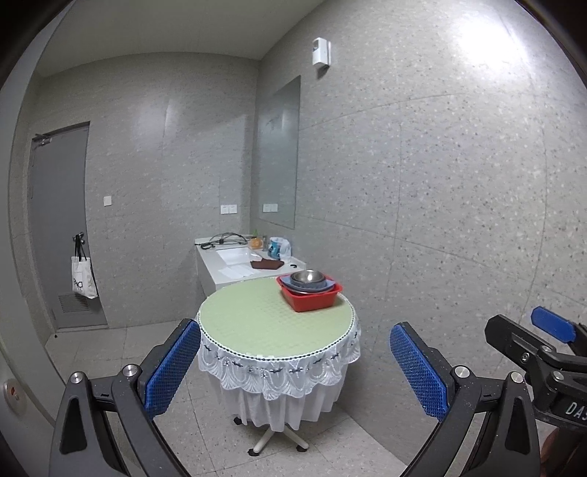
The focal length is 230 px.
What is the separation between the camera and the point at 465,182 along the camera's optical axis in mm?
566

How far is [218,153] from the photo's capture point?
6.613 ft

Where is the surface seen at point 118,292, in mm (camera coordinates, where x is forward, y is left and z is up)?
(1794, 1788, -389)

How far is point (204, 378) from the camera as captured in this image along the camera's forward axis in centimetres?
147.2

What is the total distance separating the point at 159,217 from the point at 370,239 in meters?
1.88

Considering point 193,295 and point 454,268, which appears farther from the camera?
point 193,295

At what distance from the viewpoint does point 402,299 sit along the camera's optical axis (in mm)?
869

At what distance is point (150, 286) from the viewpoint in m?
1.97

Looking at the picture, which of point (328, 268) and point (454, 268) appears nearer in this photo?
point (454, 268)

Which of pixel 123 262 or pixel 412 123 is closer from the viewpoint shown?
pixel 412 123

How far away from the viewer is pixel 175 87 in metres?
1.57

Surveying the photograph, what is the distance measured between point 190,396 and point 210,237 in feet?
4.97

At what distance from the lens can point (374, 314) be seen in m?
1.02

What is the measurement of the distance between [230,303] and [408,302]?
728mm

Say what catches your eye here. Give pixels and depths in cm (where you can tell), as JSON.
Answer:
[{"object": "sink", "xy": [238, 260], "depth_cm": 165.6}, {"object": "grey door", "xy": [60, 227]}, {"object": "red tub", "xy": [312, 299], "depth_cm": 80.8}, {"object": "hanging bag", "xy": [83, 280]}, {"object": "steel bowl", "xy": [308, 277], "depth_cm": 90.7}]

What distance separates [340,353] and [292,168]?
1269 millimetres

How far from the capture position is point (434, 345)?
0.72 metres

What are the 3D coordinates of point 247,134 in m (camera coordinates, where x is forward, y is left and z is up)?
(2.101, 0.482, 1.256)
